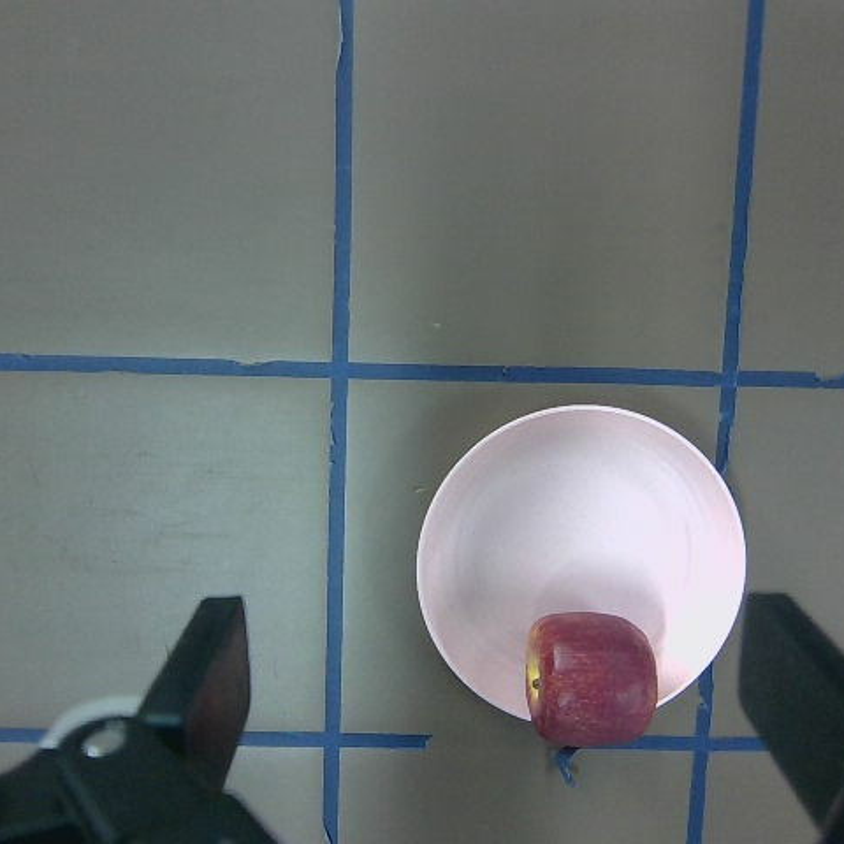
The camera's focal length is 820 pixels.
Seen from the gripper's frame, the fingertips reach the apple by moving 2.7 in right, 6.1 in down and 10.4 in forward.
